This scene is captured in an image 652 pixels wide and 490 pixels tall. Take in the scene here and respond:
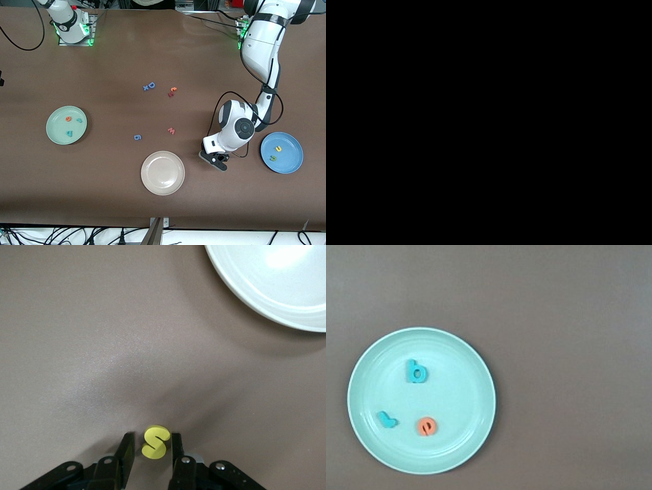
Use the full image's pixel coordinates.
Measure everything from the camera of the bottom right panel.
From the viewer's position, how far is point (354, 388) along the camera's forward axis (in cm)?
54.0

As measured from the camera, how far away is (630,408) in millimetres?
561

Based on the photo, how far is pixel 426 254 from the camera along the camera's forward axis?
55.4 centimetres

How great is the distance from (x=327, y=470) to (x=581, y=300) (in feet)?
1.409

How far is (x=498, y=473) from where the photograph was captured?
0.564 metres

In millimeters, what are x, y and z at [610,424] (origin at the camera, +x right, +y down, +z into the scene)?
(169, 80, 562)

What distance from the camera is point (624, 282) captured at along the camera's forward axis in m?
0.556

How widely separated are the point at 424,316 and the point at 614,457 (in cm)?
32.8

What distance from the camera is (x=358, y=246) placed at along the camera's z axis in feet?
1.817

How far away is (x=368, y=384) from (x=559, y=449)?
28.0 cm

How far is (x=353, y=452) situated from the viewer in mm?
565

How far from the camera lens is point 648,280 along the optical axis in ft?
1.822

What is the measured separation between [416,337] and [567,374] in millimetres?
212

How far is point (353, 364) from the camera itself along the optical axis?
56.0cm

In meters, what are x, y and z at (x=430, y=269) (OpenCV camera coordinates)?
(-0.080, -0.130, 0.555)

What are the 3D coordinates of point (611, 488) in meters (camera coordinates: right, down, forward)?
(0.174, 0.172, 0.565)

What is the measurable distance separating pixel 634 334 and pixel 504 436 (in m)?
0.225

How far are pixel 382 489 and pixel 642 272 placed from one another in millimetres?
468
